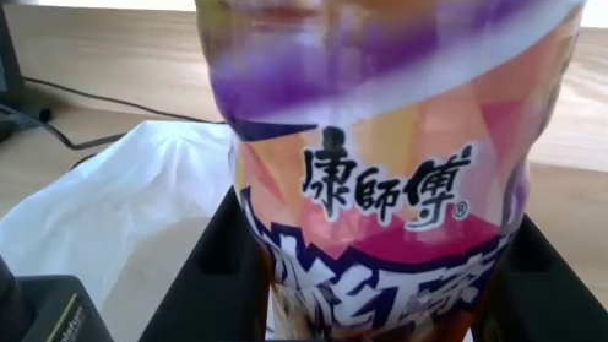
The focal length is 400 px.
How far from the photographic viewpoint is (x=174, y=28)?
0.405 meters

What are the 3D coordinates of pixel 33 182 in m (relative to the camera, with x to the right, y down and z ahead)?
(-0.266, 0.011, 0.415)

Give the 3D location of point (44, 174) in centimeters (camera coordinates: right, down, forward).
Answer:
(-26.1, 0.4, 42.5)

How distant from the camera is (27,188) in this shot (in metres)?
0.406

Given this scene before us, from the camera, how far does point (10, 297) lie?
15.8cm

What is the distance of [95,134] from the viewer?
479 millimetres

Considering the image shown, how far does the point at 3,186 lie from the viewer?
41.1cm

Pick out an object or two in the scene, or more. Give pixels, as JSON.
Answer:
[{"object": "dark bottle", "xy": [26, 323]}]

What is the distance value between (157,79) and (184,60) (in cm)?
4.6

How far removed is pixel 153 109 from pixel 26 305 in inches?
13.24

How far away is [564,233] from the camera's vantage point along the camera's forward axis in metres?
0.291

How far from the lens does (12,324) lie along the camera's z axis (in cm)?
15.8

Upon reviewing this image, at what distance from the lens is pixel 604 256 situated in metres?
0.269

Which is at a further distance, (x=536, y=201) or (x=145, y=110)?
(x=145, y=110)

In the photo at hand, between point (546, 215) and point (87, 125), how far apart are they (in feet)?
1.616

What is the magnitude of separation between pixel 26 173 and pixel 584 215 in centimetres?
52.1
